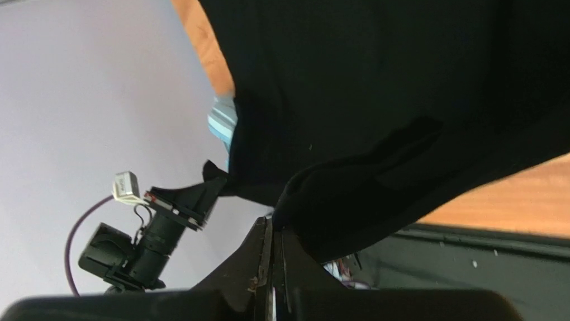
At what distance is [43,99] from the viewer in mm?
811

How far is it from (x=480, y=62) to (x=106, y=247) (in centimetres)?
52.5

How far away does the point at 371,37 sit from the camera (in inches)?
15.50

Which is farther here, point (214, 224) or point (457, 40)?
point (214, 224)

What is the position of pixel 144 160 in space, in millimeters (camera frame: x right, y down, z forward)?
(-353, 1, 895)

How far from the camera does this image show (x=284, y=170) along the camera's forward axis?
0.63 metres

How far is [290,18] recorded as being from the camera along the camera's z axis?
1.644ft

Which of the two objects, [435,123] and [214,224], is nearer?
[435,123]

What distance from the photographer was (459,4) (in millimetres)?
299

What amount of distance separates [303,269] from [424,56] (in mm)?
319

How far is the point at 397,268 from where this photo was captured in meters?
0.56

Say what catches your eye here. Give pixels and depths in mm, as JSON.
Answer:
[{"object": "black cloth", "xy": [428, 75], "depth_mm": 355}]

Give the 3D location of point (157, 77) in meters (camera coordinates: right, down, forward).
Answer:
(-0.327, -0.212, 0.920)

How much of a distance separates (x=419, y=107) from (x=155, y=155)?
707 mm

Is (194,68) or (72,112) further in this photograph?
(194,68)

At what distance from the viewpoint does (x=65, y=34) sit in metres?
0.84

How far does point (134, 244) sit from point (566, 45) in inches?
22.84

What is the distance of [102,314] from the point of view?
0.103 feet
